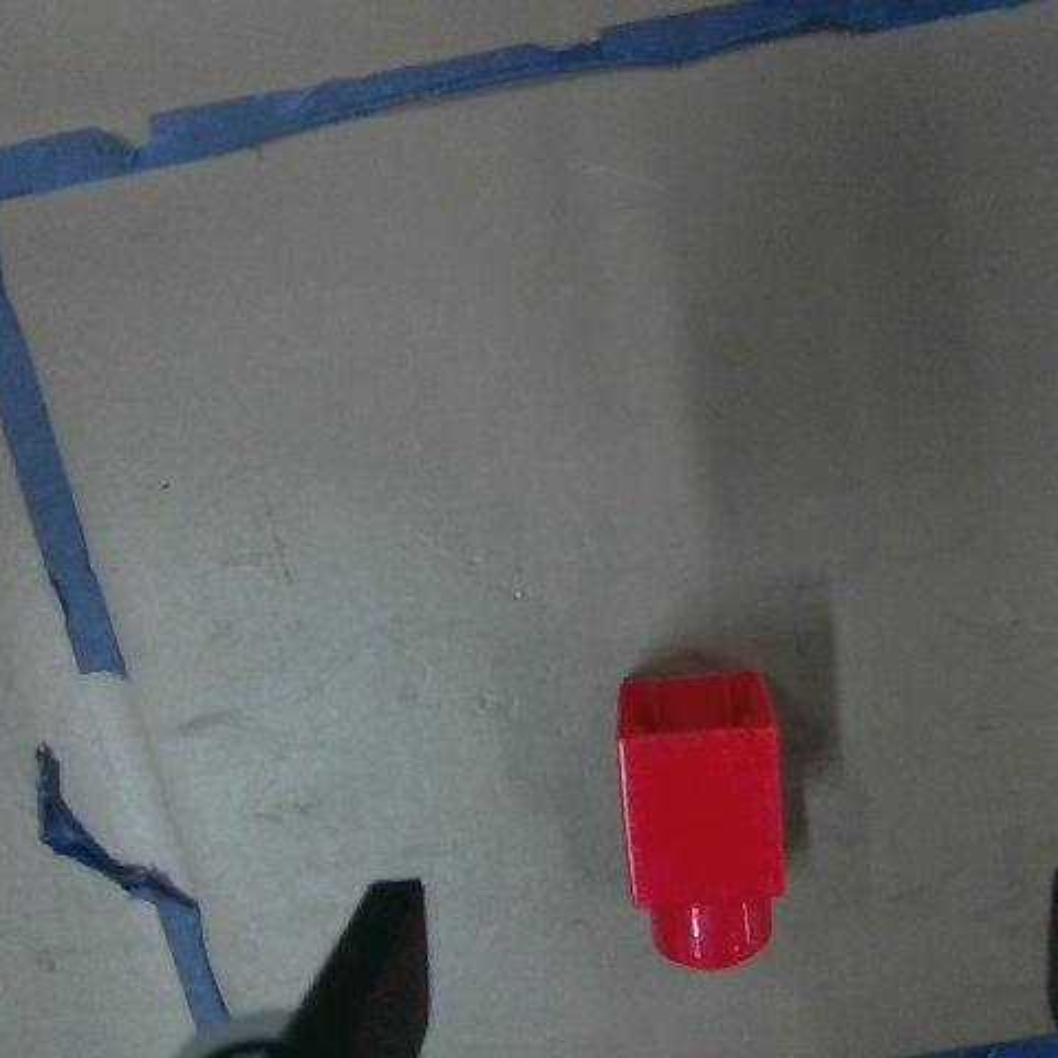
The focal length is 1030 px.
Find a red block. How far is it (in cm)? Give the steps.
Pixel: (699, 739)
Endpoints: (693, 677), (712, 968)
Span in pixels = √((712 - 693)² + (968 - 677)²) = 292 px
Real span ≈ 6.0 cm
Distance from the camera = focal length × real span / span in pixels = 1030 × 6.0 / 292 = 21.2 cm
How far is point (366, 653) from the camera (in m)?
0.22
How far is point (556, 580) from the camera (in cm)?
22.1
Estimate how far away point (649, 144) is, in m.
0.20
